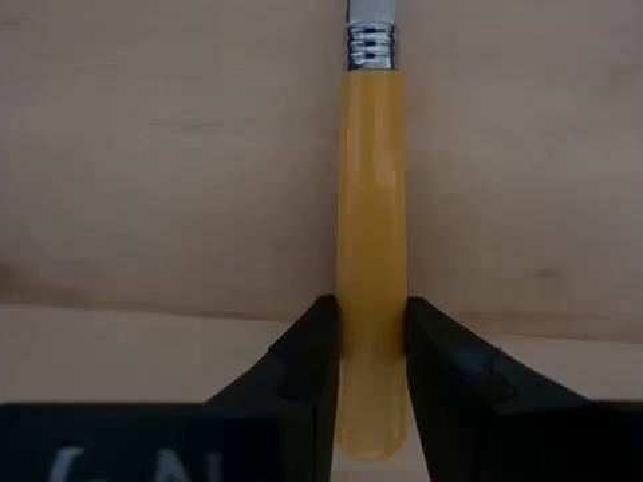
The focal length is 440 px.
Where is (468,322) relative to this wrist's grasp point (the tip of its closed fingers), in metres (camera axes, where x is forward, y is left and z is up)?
(0.002, -0.025, -0.001)

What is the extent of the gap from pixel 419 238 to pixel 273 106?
1.86 inches

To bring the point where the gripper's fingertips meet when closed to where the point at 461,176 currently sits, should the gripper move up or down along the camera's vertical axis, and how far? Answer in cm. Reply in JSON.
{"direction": "up", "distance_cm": 3.6}

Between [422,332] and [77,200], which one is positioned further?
[77,200]

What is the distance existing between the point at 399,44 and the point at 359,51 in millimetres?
11

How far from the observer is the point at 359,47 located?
9.3 cm

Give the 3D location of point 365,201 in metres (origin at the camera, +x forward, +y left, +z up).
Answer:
(0.094, -0.009, 0.009)

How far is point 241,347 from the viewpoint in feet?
0.384

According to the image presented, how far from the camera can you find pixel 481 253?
10.6cm

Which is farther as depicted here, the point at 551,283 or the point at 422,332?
the point at 551,283

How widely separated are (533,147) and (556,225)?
0.065ft

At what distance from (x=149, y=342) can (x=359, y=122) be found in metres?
0.081

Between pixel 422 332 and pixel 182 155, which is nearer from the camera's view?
pixel 422 332

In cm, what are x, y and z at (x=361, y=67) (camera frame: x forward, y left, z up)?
(9.2, -0.8, 3.7)

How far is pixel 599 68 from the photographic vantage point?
3.73 inches

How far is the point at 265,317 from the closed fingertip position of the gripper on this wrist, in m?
0.028

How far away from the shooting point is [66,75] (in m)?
0.104

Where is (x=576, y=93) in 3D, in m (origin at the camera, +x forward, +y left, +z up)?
(0.096, -0.058, 0.034)

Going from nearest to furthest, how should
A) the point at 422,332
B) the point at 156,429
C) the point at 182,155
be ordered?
the point at 156,429 < the point at 422,332 < the point at 182,155

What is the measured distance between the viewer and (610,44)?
9.3 centimetres

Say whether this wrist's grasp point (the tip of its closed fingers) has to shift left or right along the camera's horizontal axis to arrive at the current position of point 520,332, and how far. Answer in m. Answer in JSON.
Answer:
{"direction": "right", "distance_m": 0.038}

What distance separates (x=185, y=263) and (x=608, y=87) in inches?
4.29

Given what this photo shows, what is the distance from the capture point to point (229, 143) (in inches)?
4.12

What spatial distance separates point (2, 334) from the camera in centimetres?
12.1

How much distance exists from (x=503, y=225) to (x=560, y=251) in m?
0.016

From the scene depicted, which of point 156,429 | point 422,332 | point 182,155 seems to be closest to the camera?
point 156,429

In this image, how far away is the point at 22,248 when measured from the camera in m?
0.115
